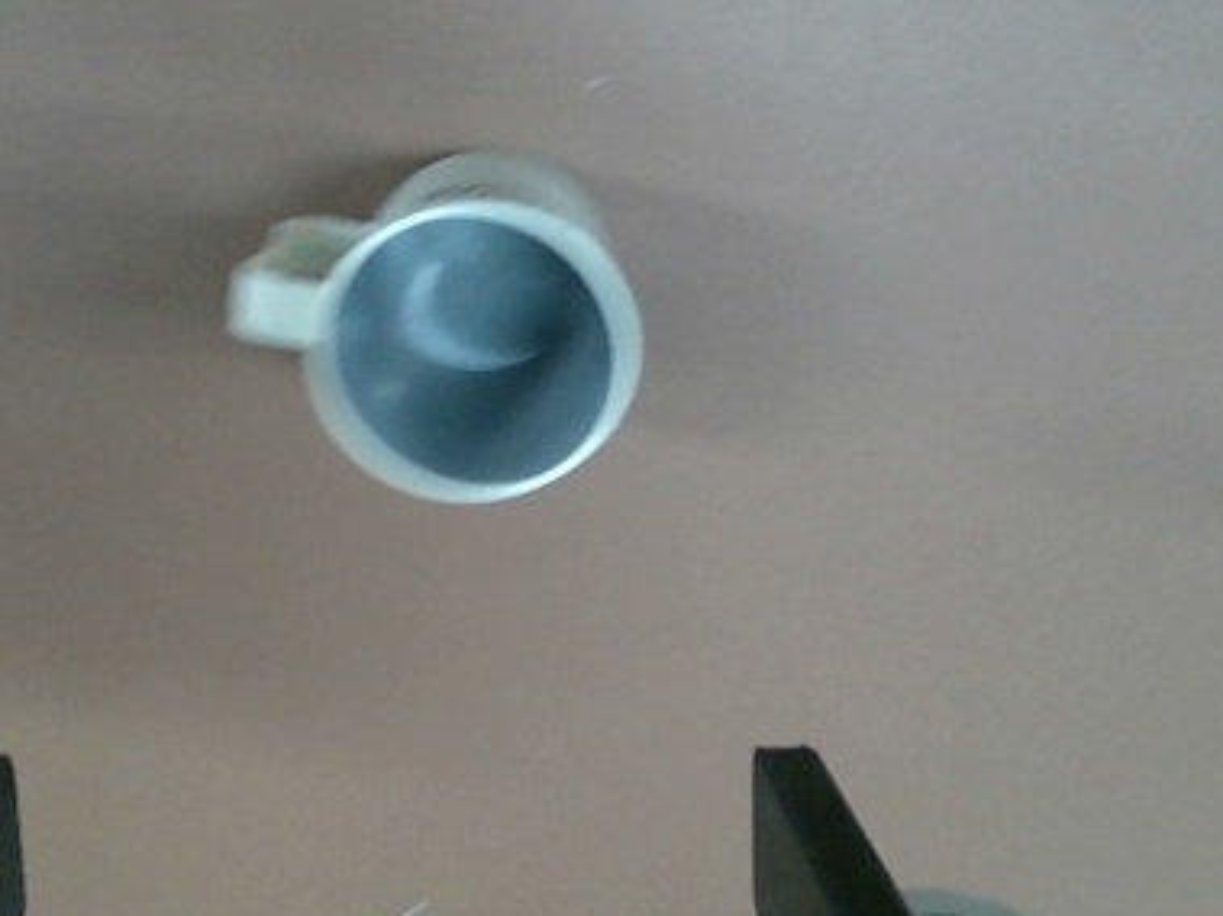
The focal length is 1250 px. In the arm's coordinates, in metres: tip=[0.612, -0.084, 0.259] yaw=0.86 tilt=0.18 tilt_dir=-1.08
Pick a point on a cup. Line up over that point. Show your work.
Cup: at (459, 324)
Where the gripper would land: (483, 270)
Error right in the image ≈ -0.008 m
Error up in the image ≈ -0.019 m
Image right, in the arm's axes = (cos(yaw), sin(yaw)) = (cos(0.86), sin(0.86)) = (0.652, 0.758)
Image up, in the arm's axes = (-sin(yaw), cos(yaw)) = (-0.758, 0.652)
Move = error right · image right + error up · image up = -0.008 · (0.652, 0.758) + (-0.019) · (-0.758, 0.652) = (0.009, -0.018) m
Goal = tip + move = (0.612, -0.084) + (0.009, -0.018) = (0.621, -0.102) m
Length of the move = √(0.009² + (-0.018)²) = 0.02012 m
Lined up already (within 0.02 m)? 0.02012 ≥ 0.02, so no
